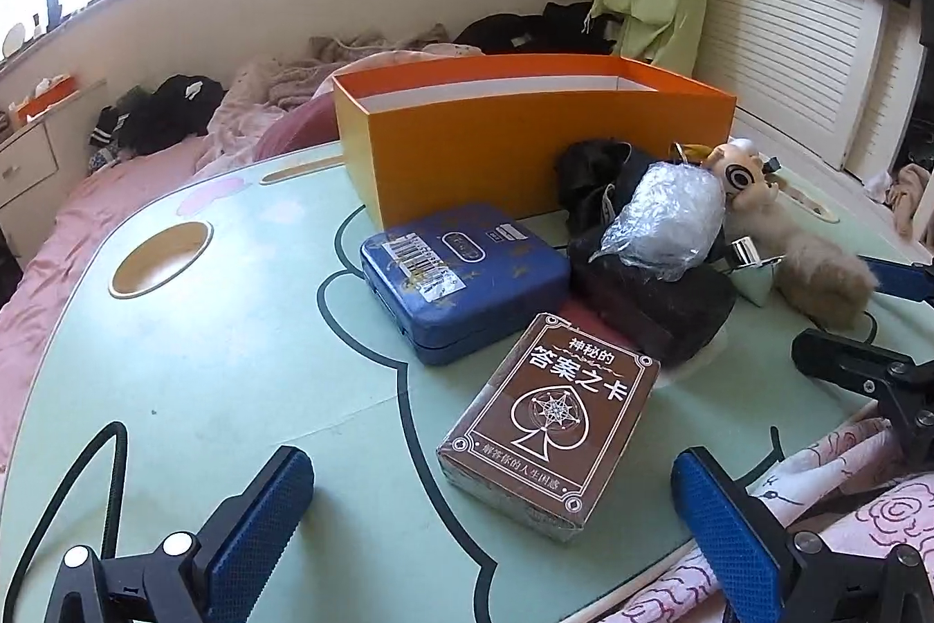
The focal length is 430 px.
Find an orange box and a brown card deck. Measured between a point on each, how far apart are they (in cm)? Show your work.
Orange box: at (443, 133), depth ≈ 16.9 cm
Brown card deck: at (539, 443), depth ≈ 10.3 cm
Offset in the image plane ≈ 11.7 cm
Depth offset = 16.9 - 10.3 = 6.6 cm
Distance = sqrt(offset in the image plane^2 + depth offset^2) = sqrt(11.7^2 + 6.6^2) = 13.4 cm
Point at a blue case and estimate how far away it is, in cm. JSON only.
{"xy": [465, 277], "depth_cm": 15.1}
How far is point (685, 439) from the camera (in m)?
0.128
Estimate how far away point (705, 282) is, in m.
0.141
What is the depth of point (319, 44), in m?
1.013
